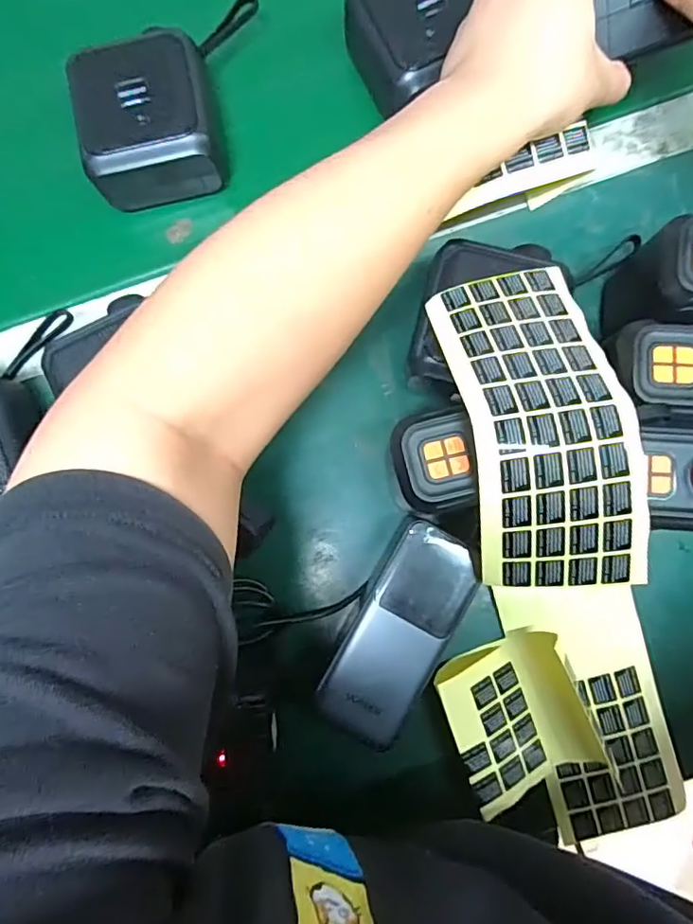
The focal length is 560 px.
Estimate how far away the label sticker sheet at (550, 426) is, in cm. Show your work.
Edge pixels: (514, 271), (580, 586)
Actual span ≈ 17.3 cm
Span in the image = √((580 − 514)² + (586 − 271)²) = 322 px
Distance from the camera = focal length × actual span / span in the image = 560 × 17.3 / 322 = 30.1 cm
